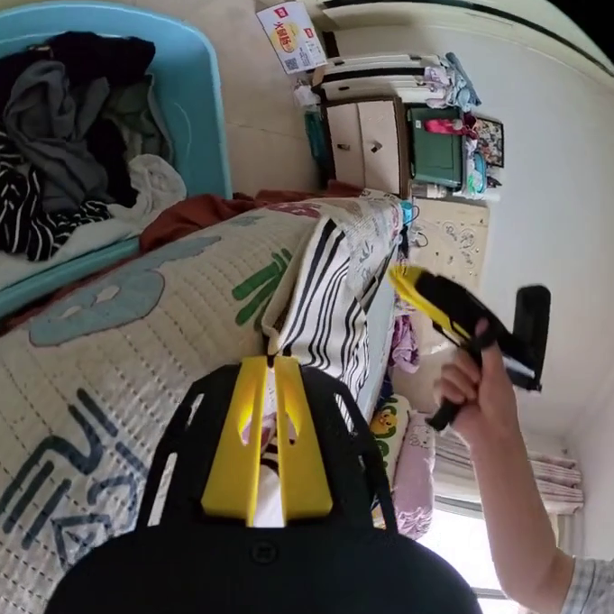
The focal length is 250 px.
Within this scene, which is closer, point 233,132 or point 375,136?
point 233,132

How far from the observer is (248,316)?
0.490 ft

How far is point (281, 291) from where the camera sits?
7.29 inches

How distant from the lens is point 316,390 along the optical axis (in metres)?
0.096

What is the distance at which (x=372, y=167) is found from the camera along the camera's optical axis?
3.565ft

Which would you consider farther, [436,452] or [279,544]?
[436,452]

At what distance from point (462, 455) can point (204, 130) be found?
2301 mm

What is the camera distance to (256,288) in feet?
0.534

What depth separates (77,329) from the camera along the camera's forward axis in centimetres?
7.8

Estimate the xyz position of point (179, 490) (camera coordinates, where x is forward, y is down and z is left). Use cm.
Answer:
(5.1, 4.9, 3.4)

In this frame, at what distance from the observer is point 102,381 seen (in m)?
0.072

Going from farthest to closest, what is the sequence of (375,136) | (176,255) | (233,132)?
(375,136) → (233,132) → (176,255)

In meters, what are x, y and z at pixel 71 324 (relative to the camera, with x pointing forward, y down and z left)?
(0.079, 0.003, 0.101)

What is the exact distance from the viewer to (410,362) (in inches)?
66.63

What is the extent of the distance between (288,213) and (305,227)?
35mm

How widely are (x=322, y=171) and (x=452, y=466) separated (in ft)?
6.922

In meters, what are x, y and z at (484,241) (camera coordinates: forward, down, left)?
(1.427, -0.463, -1.148)

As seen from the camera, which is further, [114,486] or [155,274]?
[155,274]

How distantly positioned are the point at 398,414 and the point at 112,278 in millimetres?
1661

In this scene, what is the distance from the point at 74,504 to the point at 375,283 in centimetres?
57.4

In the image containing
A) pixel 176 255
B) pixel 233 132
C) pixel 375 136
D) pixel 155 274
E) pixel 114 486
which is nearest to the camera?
pixel 114 486

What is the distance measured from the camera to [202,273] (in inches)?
5.44

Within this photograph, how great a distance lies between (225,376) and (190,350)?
2.6cm
